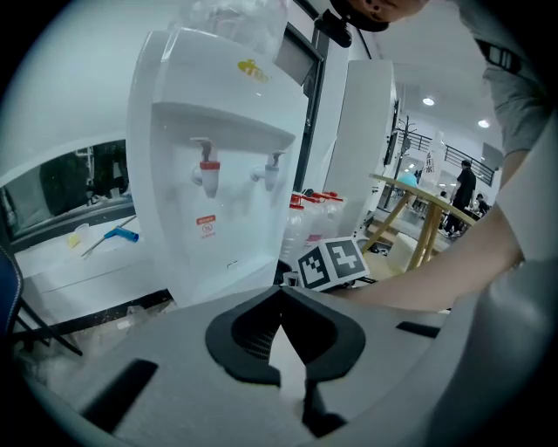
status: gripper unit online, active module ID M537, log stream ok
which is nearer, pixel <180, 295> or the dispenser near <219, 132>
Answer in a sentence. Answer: The dispenser near <219, 132> is closer to the camera.
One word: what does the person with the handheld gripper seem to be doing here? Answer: Demonstrating
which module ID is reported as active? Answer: The active module ID is M537.
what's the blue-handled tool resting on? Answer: the white ledge by the window
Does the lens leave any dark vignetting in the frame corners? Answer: Yes, the corners are dark from the wide-angle lens.
